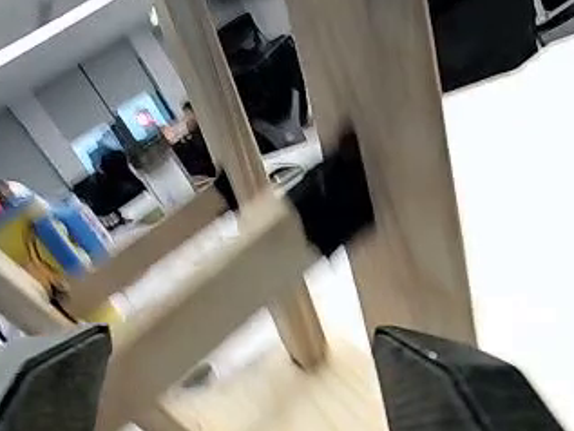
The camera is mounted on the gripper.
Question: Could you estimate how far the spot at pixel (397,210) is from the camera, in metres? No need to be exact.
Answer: Approximately 0.15 metres.

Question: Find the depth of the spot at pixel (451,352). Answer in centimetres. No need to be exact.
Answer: Approximately 8 centimetres.

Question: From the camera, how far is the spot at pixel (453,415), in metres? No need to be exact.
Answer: Approximately 0.07 metres.

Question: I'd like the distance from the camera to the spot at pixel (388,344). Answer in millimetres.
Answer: Approximately 92 millimetres.

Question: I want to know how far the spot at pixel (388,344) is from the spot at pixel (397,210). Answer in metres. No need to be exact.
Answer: Approximately 0.07 metres.

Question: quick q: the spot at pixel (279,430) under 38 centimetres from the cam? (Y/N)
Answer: Y.

